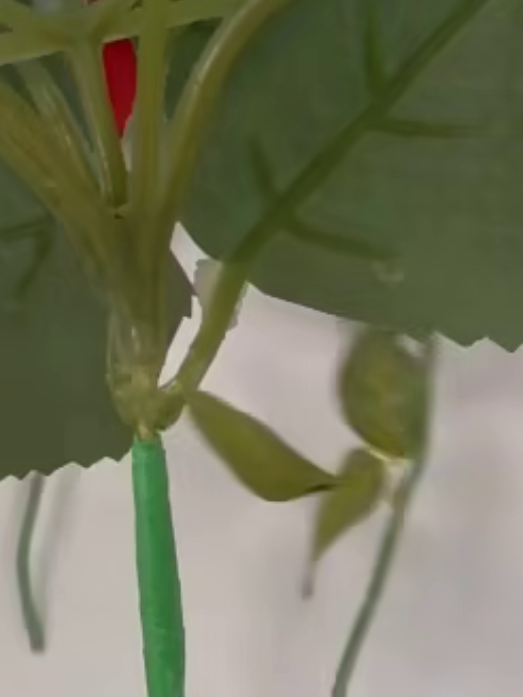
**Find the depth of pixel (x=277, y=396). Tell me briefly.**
I'd estimate 36.8 centimetres.

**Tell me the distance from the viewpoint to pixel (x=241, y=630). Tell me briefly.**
It's 37.7 centimetres away.

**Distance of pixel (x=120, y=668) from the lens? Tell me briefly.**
Estimated at 39.0 centimetres.

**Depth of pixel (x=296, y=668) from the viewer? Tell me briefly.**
Pixel (x=296, y=668) sits about 37.3 centimetres away.

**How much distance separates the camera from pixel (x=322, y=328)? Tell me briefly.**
The camera is 36.3 centimetres from pixel (x=322, y=328).

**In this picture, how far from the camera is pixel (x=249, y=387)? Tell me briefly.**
Depth: 37.0 centimetres.

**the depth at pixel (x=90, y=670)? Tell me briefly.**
Around 39.4 centimetres.

